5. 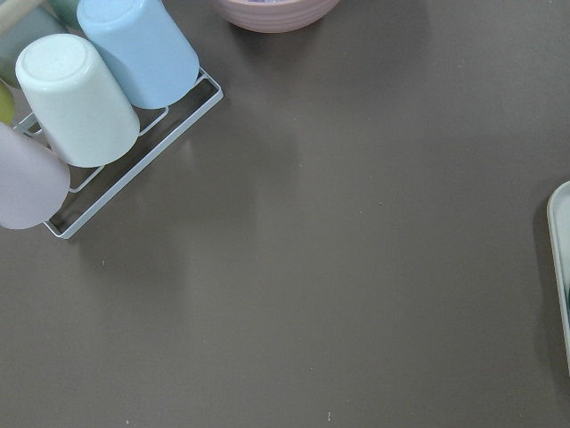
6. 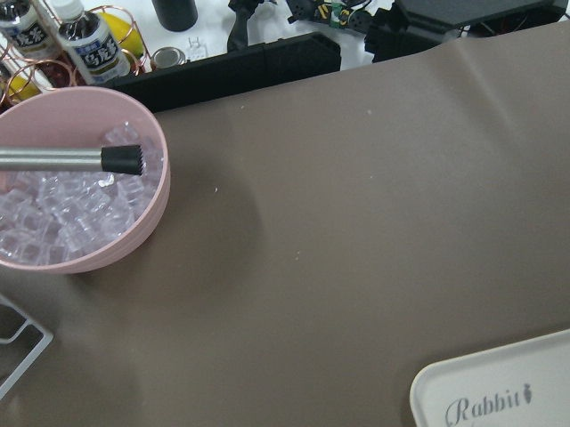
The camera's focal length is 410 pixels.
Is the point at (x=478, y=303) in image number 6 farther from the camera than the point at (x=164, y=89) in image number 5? yes
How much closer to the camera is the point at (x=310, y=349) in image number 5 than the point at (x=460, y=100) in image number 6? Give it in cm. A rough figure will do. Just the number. 13
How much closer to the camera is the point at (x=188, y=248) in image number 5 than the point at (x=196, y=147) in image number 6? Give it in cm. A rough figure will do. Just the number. 9
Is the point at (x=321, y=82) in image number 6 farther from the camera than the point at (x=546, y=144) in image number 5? yes
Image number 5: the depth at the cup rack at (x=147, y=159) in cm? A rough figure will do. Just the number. 43
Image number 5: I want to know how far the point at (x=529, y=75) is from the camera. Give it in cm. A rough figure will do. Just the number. 44
